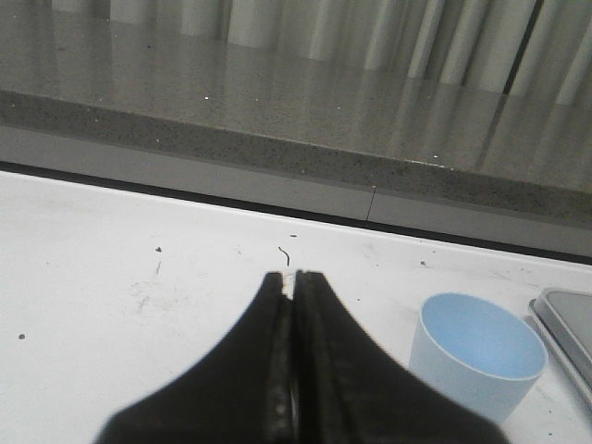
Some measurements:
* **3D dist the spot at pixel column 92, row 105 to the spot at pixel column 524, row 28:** 38 inches
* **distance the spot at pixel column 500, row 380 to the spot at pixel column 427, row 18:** 38 inches
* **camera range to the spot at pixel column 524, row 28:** 41 inches
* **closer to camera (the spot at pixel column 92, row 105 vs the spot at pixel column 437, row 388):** The spot at pixel column 437, row 388
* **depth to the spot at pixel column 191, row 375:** 3 inches
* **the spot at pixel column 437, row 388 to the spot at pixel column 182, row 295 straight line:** 9 inches
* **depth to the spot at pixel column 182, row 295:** 15 inches
